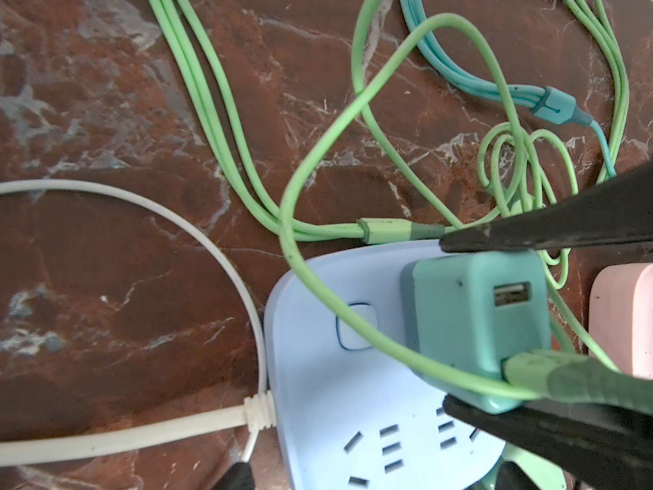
<question>Point to the teal plastic cube plug.</question>
<answer>(466, 320)</answer>
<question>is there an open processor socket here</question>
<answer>nope</answer>
<question>Point to the pale blue rounded power socket.</question>
<answer>(311, 383)</answer>
